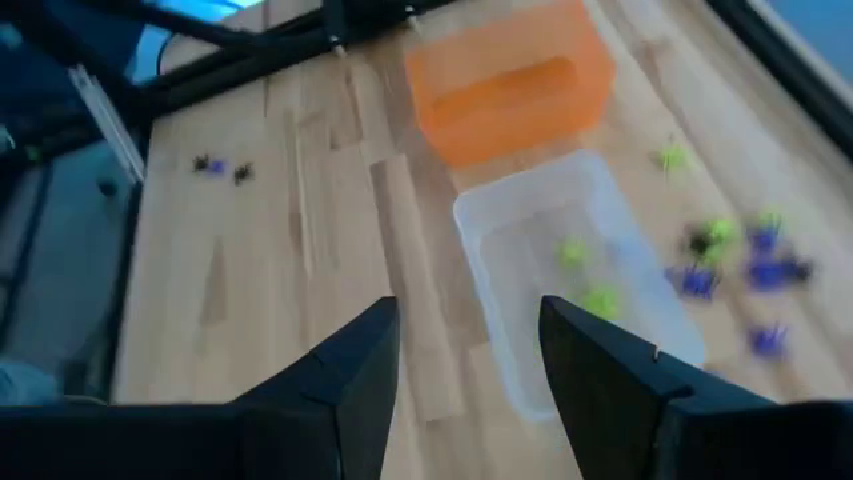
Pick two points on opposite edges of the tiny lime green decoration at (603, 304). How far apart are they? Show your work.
True size ~ 3.1 cm
Endpoints: (581, 304), (620, 304)
Size in pixels = 620 - 581 = 39 px
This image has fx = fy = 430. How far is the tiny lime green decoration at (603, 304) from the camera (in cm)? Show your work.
Depth = focal length * true size / size in pixels = 430 * 3.1 / 39 = 34.2 cm
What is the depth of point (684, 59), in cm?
44.4
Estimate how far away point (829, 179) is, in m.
0.356
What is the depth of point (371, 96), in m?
0.541
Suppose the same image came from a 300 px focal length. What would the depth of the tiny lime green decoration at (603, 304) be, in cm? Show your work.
Depth = focal length * true size / size in pixels = 300 * 3.1 / 39 = 23.8 cm
